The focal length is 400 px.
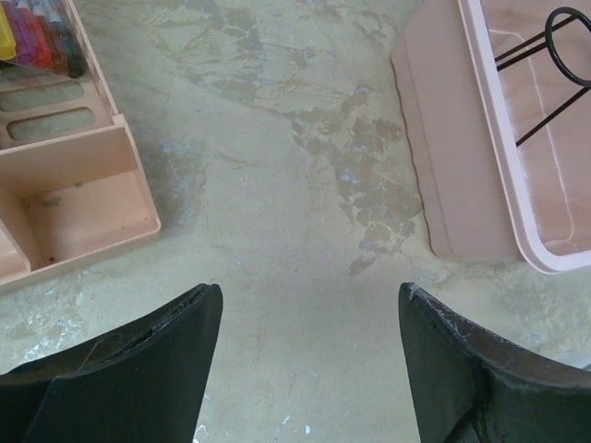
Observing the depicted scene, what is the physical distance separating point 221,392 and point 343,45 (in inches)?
14.19

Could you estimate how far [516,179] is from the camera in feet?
0.896

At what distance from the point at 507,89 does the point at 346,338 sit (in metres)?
0.373

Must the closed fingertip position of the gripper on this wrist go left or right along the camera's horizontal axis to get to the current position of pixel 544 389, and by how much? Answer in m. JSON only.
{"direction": "right", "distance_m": 0.028}

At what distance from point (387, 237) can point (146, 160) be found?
9.20 inches

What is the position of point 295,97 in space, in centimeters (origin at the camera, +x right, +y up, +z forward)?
(0.0, 12.3, 39.5)

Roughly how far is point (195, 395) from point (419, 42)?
37.0 cm

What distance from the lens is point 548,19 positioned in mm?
343

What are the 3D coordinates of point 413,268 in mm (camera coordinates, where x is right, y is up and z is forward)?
(122, -48, 399)

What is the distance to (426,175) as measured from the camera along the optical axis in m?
0.398

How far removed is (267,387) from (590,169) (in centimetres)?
40.1

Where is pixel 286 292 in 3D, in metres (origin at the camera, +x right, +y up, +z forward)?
(-0.007, -0.063, 0.355)

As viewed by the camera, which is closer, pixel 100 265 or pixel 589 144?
pixel 100 265

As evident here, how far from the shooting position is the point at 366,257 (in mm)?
385

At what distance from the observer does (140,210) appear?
12.93 inches

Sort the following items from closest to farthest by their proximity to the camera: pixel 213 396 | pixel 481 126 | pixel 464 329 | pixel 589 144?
pixel 464 329
pixel 481 126
pixel 213 396
pixel 589 144

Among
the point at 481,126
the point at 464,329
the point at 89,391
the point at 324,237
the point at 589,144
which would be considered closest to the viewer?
the point at 89,391

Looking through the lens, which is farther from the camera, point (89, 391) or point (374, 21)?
point (374, 21)

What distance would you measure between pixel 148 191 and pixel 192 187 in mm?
72

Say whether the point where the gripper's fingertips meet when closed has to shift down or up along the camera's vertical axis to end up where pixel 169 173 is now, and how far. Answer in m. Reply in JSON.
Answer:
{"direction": "up", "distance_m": 0.066}

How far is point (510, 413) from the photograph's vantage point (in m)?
0.058

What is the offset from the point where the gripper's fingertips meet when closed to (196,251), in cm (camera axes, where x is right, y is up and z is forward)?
(-8.7, 0.1, 19.0)

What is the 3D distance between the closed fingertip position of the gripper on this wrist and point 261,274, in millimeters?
207

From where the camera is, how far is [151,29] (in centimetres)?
36.4

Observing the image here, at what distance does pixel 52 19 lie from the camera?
1.043 feet

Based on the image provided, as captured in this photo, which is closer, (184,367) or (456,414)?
(456,414)

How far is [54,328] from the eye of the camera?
0.298 metres
